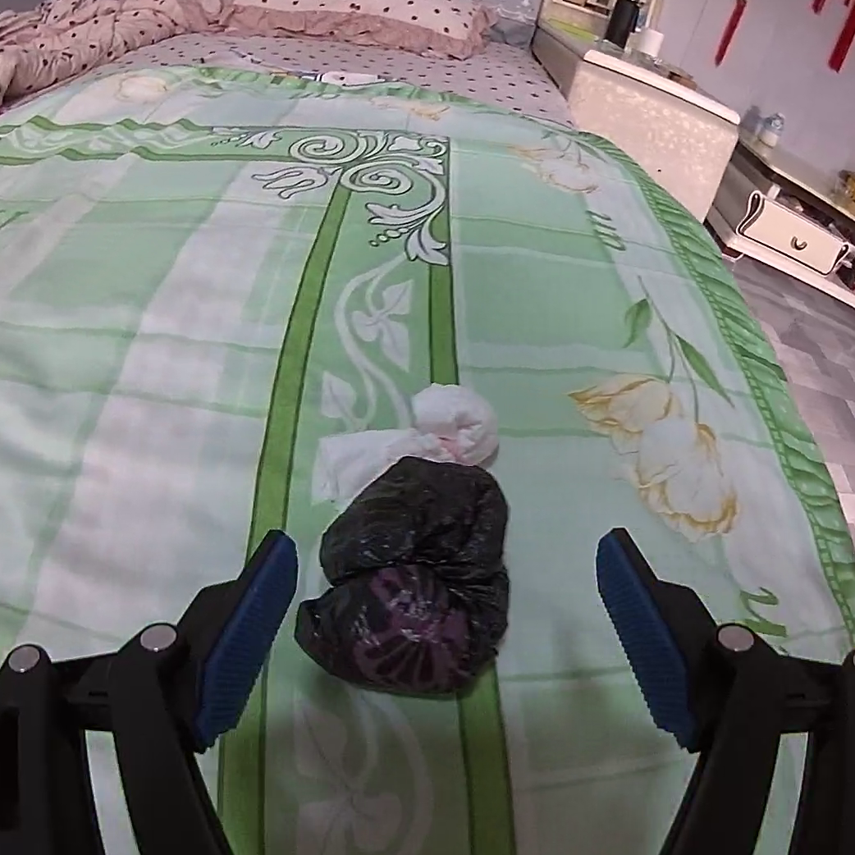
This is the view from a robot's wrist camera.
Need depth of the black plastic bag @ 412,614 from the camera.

roughly 14.6 centimeters

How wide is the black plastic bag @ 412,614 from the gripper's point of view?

roughly 6.6 centimeters

